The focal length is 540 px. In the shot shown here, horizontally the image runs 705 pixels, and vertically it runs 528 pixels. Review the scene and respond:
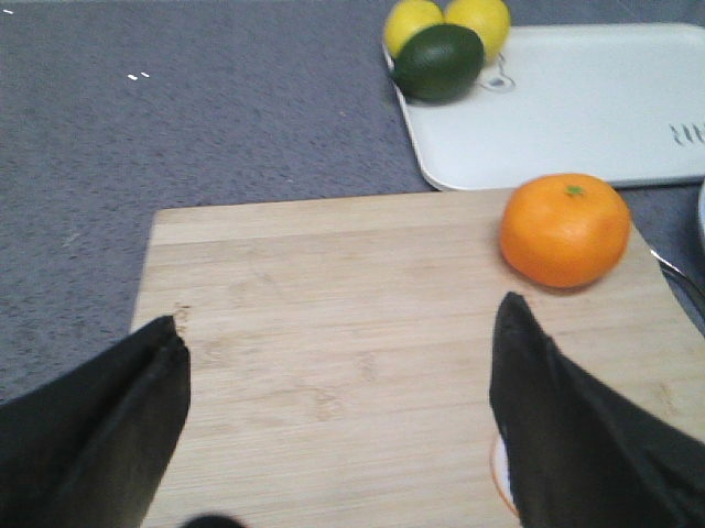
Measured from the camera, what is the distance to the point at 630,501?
0.07 meters

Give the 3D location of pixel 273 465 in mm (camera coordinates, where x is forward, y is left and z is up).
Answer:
(255, 37, -106)

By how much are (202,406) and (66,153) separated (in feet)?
0.89

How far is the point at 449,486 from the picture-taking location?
25.2 centimetres

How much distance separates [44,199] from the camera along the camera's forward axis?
0.40 meters

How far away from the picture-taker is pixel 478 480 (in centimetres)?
25.4

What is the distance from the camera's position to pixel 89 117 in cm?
47.2

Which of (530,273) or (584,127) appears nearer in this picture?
(530,273)

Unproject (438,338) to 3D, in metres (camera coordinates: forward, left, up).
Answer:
(0.307, -0.049, -0.056)

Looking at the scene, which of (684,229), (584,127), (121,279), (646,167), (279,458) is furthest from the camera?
(584,127)

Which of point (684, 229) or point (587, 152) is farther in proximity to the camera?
point (587, 152)

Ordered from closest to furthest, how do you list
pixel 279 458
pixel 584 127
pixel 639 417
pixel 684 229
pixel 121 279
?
pixel 639 417 → pixel 279 458 → pixel 121 279 → pixel 684 229 → pixel 584 127

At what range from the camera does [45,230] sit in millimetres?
377

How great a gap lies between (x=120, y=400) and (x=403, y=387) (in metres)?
0.22

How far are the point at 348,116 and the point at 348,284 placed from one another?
0.21 m

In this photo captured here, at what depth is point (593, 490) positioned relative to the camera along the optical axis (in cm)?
7.8

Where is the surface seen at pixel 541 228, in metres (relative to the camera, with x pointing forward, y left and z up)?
(0.310, -0.107, 0.006)

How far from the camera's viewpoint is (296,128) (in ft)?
1.54

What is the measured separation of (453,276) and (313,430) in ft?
0.43

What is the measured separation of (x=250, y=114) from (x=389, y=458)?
1.078 ft

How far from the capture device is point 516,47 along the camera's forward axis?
0.58 m

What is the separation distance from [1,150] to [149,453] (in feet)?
1.44

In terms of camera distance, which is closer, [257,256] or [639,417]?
[639,417]
